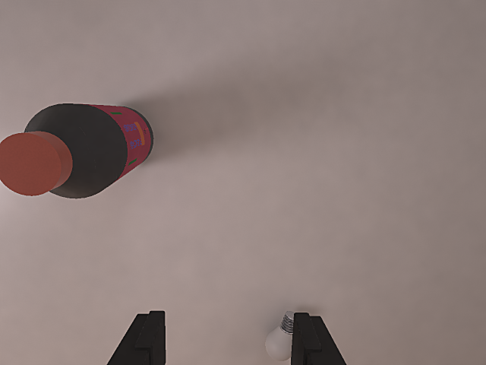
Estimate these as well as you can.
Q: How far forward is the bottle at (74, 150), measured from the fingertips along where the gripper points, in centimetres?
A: 7.6 cm
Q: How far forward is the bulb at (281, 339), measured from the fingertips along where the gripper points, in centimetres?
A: 20.4 cm
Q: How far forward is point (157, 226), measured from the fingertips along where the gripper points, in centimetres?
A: 22.0 cm
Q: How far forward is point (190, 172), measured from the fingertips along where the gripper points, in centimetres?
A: 22.1 cm
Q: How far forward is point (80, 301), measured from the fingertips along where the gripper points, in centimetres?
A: 21.7 cm
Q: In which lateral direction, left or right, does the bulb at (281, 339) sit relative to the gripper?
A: right
